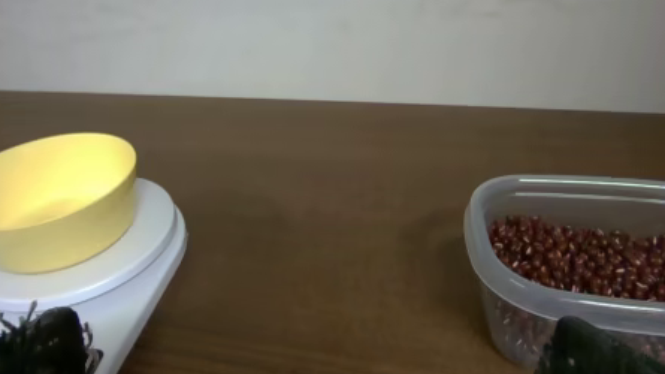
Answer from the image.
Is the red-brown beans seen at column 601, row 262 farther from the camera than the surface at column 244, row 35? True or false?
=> False.
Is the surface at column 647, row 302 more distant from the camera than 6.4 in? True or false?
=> True.
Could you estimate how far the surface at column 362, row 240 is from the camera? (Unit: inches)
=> 15.4
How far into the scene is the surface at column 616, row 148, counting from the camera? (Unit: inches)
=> 20.1
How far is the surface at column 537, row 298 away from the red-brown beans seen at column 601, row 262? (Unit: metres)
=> 0.088
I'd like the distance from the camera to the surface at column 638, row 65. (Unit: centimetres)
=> 55.8
